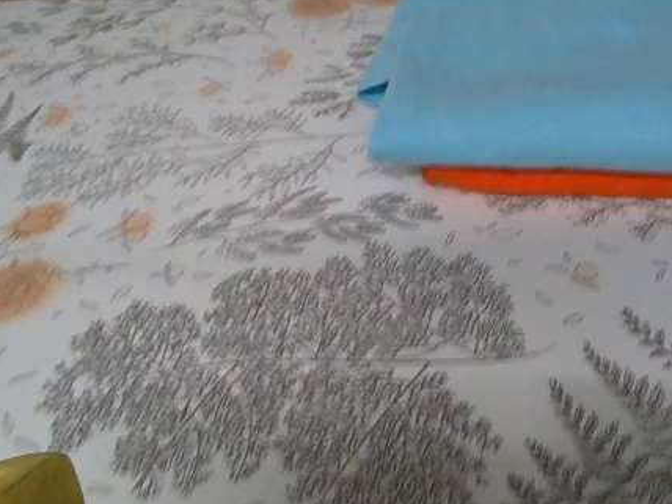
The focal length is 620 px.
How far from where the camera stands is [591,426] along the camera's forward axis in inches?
6.67

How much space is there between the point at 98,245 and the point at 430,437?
0.501ft

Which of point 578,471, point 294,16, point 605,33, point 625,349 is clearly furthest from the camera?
point 294,16

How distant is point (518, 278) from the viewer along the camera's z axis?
209 millimetres

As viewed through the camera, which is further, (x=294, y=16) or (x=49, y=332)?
(x=294, y=16)

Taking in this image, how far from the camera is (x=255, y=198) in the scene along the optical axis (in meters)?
0.257

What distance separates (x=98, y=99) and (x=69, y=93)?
0.069 feet

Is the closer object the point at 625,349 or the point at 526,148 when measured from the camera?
the point at 625,349

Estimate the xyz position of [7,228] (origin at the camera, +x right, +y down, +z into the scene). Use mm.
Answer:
(-137, -10, 263)

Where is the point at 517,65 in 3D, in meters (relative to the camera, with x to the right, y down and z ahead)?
(0.071, -0.073, 0.234)

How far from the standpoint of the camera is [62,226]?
260mm

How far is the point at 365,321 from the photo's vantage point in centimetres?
20.6

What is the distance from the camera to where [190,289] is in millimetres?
226

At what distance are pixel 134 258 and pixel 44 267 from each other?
36 mm

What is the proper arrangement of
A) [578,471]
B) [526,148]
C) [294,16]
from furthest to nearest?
1. [294,16]
2. [526,148]
3. [578,471]

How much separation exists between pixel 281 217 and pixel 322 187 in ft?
0.074

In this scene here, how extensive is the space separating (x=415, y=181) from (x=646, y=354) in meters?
0.111

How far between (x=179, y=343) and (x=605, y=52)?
0.620 feet

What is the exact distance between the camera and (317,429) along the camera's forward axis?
7.13 inches

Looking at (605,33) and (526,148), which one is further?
(605,33)

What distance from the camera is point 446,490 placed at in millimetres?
164

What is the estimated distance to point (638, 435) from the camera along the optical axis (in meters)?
0.165

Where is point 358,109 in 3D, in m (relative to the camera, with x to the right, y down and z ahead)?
(0.011, -0.068, 0.292)
